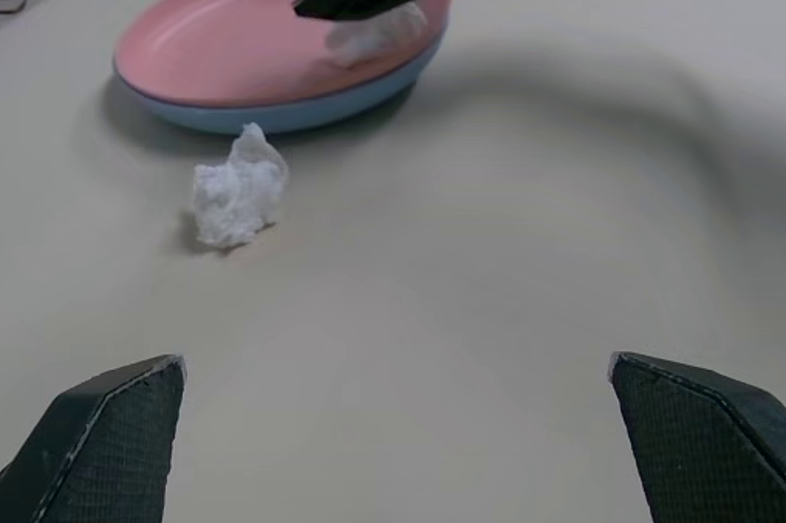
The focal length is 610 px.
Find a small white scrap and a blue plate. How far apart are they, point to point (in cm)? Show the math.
Small white scrap: pixel (373, 34), depth ≈ 32.1 cm
Blue plate: pixel (263, 112), depth ≈ 29.2 cm
Offset across the image ≈ 7.5 cm
Depth offset = 32.1 − 29.2 = 2.9 cm
Straight-line distance = √(offset across the image² + depth offset²) = √(7.5² + 2.9²) = 8.0 cm
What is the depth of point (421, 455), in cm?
18.4
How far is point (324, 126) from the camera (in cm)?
31.9
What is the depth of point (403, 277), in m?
0.238
